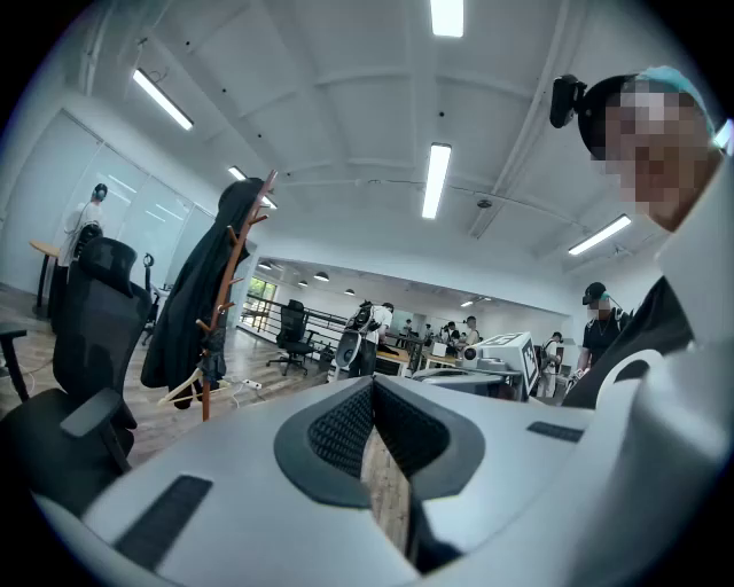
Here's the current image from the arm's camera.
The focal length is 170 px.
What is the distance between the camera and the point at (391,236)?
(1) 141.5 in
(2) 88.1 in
(1)
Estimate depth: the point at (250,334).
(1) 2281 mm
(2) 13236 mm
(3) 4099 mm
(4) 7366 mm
(3)
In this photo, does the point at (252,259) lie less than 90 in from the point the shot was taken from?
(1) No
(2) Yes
(1)
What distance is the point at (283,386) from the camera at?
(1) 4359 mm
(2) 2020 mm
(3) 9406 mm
(2)
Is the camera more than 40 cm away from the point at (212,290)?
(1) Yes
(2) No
(1)
